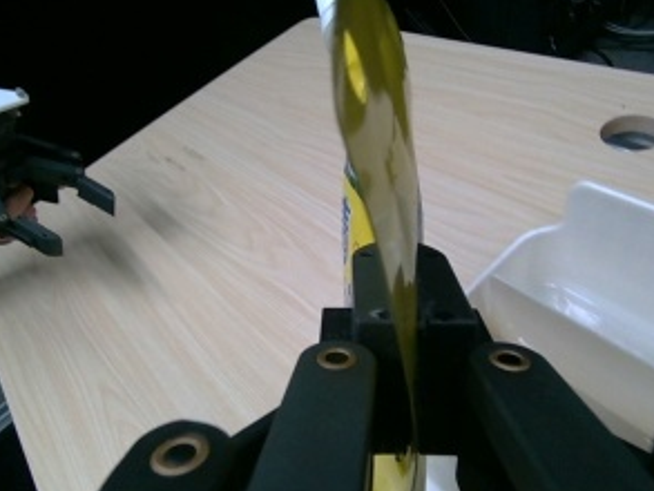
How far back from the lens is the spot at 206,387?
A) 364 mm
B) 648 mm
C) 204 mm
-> A) 364 mm
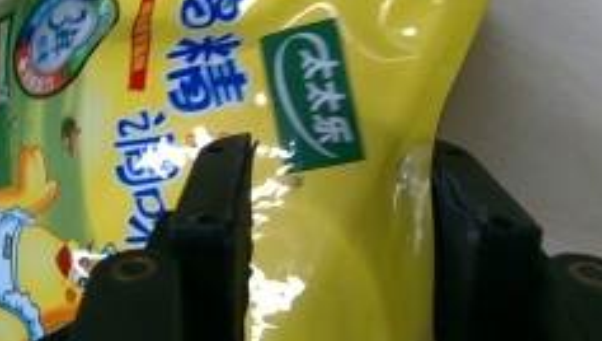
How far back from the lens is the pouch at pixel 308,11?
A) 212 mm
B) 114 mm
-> B) 114 mm
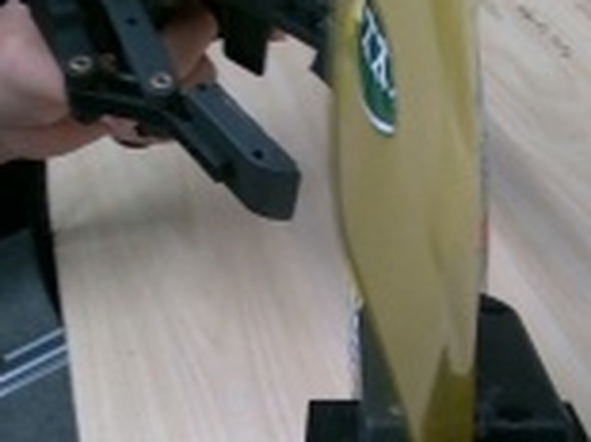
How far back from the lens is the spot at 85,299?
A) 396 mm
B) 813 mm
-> A) 396 mm
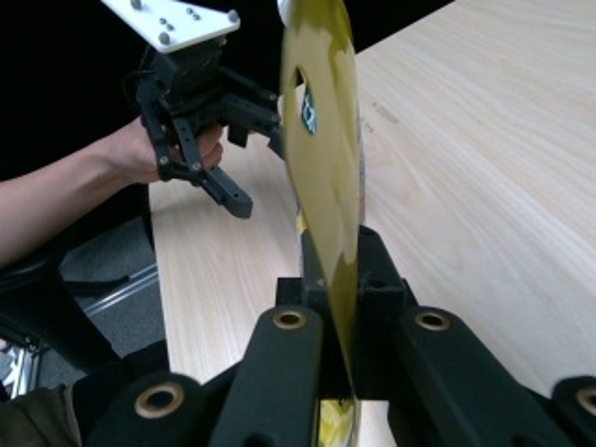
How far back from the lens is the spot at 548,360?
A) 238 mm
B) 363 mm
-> A) 238 mm
